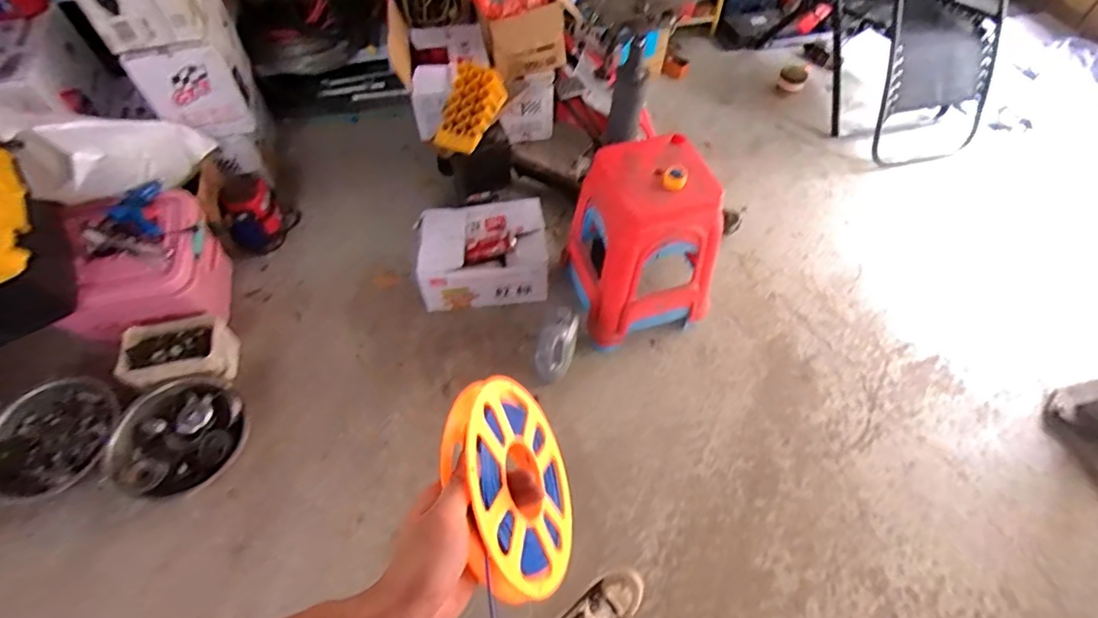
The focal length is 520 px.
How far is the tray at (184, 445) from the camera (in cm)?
142.4
